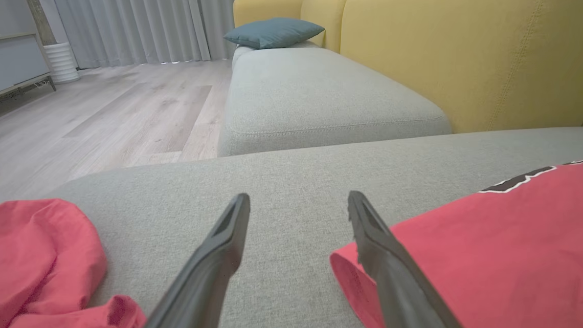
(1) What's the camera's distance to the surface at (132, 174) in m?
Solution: 0.350 m
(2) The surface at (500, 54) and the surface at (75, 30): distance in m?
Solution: 4.187 m
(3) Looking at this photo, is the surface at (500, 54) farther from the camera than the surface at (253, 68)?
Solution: no
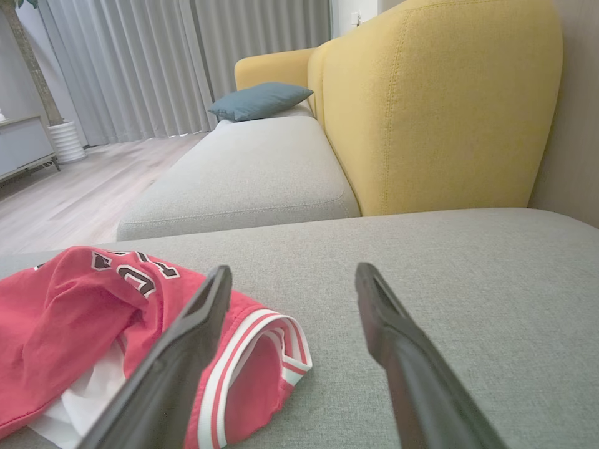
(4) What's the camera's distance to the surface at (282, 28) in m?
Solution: 3.358 m
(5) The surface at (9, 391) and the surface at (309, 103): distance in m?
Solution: 2.045 m
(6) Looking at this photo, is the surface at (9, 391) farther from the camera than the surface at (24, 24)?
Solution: no
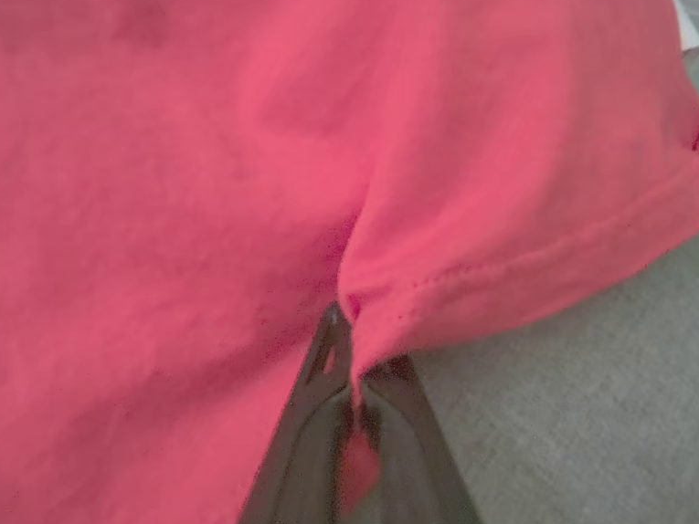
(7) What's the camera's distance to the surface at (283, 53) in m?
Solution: 0.109 m
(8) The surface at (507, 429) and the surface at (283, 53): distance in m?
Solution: 0.112 m
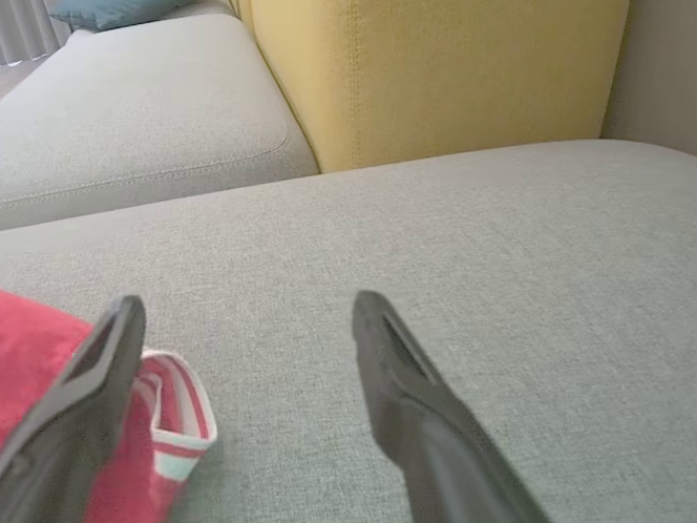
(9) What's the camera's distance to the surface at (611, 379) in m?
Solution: 0.255 m
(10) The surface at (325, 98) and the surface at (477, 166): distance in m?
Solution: 0.231 m
